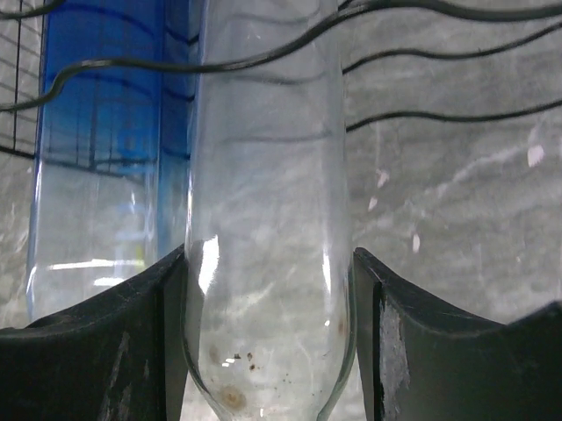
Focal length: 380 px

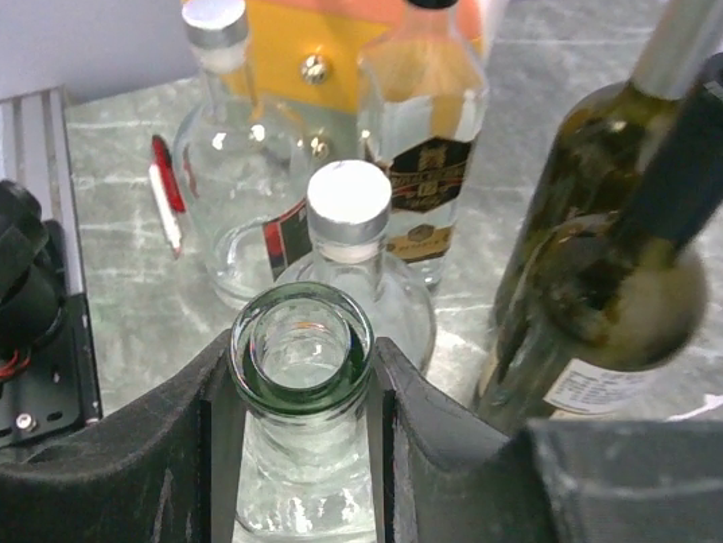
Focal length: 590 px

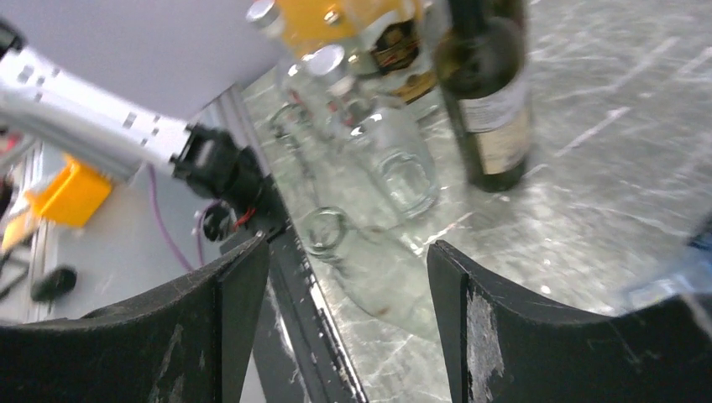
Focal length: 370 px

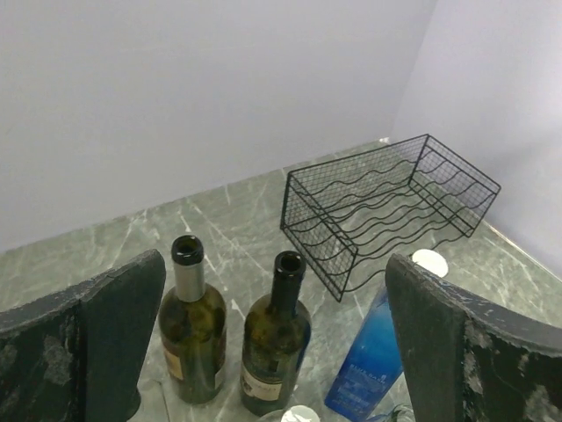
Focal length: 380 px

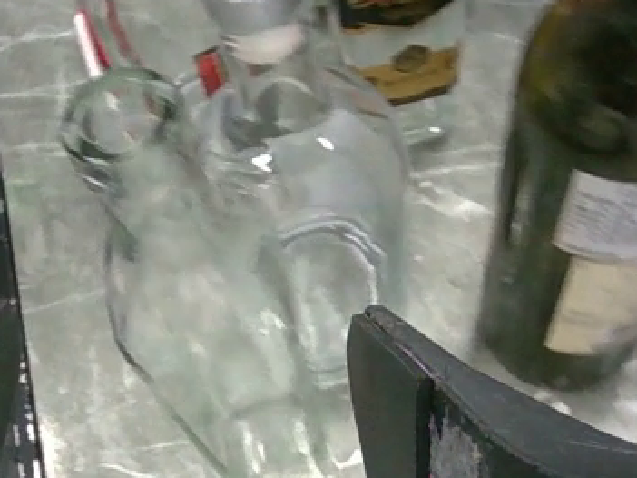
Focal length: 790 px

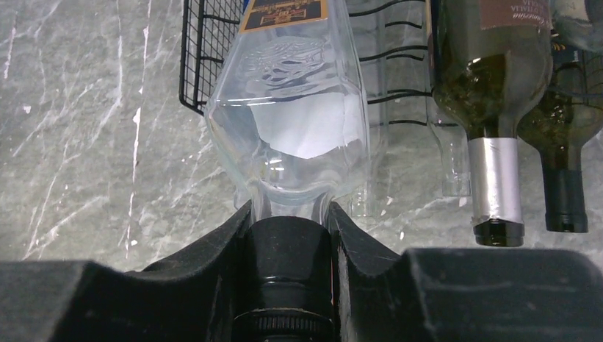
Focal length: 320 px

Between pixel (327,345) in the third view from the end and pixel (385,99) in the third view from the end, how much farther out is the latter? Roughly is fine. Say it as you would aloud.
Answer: Three hundred eighty-eight millimetres.
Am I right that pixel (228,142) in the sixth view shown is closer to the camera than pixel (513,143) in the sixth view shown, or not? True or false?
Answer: True.
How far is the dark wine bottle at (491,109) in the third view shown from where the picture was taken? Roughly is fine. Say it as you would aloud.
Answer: Three hundred two millimetres.
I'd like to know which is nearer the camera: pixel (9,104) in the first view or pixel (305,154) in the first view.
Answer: Pixel (305,154) in the first view.
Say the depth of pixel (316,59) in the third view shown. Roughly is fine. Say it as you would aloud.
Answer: Three hundred seven millimetres.
